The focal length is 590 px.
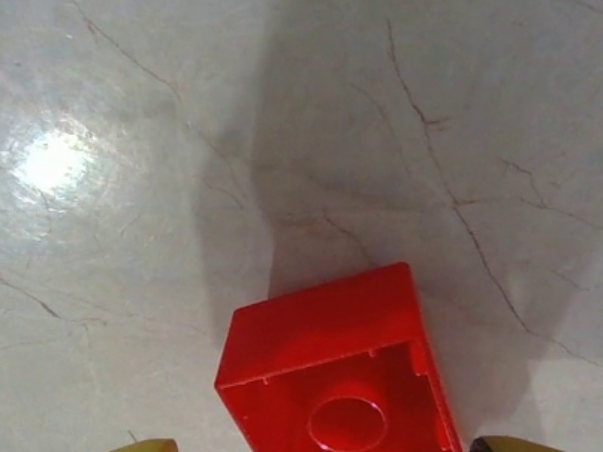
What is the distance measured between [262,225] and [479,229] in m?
0.037

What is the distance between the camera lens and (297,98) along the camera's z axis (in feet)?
0.294

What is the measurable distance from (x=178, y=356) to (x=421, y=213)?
54mm

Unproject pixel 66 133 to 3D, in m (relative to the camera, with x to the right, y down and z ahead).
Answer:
(-0.037, -0.015, 0.094)

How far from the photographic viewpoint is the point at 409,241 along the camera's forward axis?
0.100 meters

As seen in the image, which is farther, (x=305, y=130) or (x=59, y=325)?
(x=59, y=325)

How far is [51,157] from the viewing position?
9.6cm

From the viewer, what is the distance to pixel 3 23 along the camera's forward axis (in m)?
0.087

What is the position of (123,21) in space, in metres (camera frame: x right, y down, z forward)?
(-0.026, -0.029, 0.086)

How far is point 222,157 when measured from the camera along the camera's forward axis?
9.5 cm

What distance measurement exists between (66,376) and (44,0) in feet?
0.234

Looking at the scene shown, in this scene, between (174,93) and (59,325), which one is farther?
(59,325)

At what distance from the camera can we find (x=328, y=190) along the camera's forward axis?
0.316 ft

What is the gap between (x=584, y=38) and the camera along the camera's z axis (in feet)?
0.274

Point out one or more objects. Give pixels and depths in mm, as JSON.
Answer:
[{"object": "red lego brick", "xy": [346, 434], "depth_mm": 94}, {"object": "pale marble-look table", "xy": [69, 68], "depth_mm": 90}]

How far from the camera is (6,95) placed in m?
0.092
